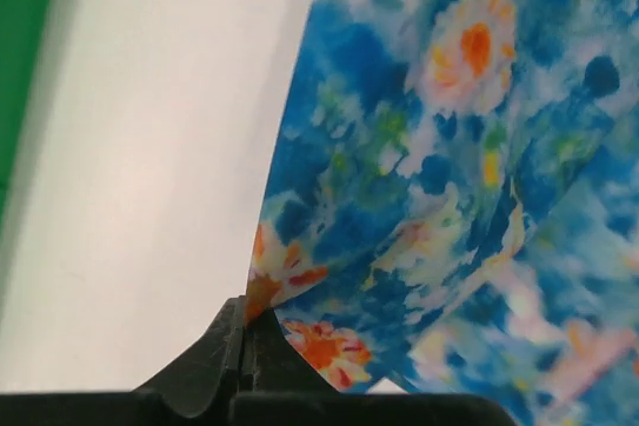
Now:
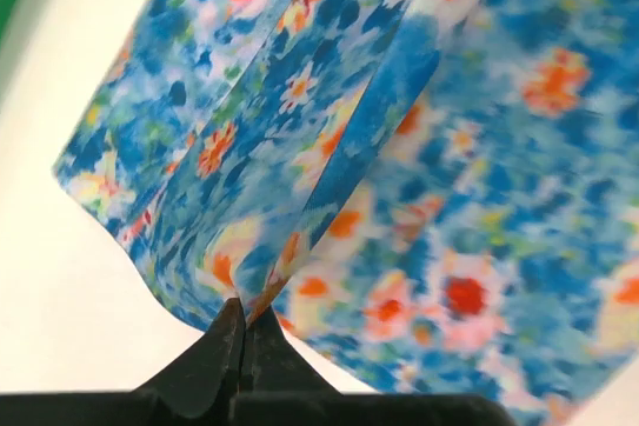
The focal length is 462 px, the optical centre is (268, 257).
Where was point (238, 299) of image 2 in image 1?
moved
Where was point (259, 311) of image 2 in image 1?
on the gripper
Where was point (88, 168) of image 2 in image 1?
hidden
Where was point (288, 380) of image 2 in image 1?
on the gripper
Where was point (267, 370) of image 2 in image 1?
on the gripper
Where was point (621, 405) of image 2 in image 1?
out of view
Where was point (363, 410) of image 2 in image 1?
on the gripper
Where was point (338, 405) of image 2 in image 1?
on the gripper
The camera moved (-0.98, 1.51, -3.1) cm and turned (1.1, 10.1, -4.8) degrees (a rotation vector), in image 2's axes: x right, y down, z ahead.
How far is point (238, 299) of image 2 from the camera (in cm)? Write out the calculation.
Match in image 1: it moved, so can't triangulate
Depth ≈ 13.9 cm
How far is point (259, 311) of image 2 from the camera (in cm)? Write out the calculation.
Match in image 1: it moves with the camera, so can't triangulate
Depth ≈ 12.7 cm
